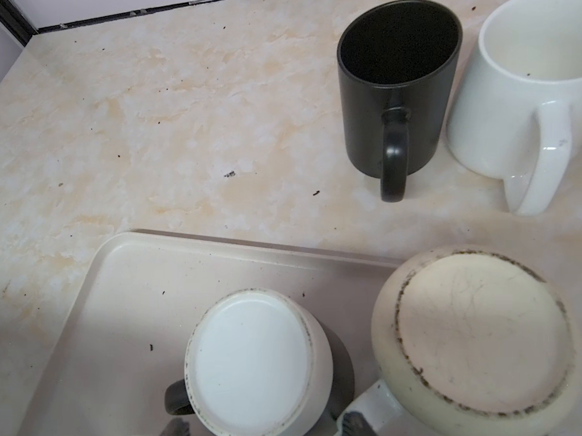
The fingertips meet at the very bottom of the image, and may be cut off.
How far apart sideways are the gripper tips and the cream mug at pixel (474, 335), and in what direction? In centimetres, please.
=> 9.3 centimetres to the right
What distance separates the black mug at pixel (399, 45) from the camera? In centimetres, please.
=> ~25.9 centimetres
Side offset from my fingertips to the white mug at pixel (558, 41)? In centimetres, please.
=> 21.5 centimetres to the right
Forward gap along the approach axis between gripper tips and the cream mug at pixel (474, 335)? In centimetres, please.
=> ~4.7 centimetres
lateral offset of the black mug at pixel (399, 45) from the gripper fingers? In centimetres, please.
=> 11.1 centimetres to the right
wrist view, how much up or down to line the jaws with the black mug at pixel (399, 45)? In centimetres, please.
=> 10.3 centimetres up
How far back from the lens is the white mug at pixel (558, 41)? In centimetres, please.
=> ~23.4 centimetres
How much higher or lower than the tool line is the white mug at pixel (558, 41), as seen by the wrist camera? In centimetres, please.
=> 10.4 centimetres up
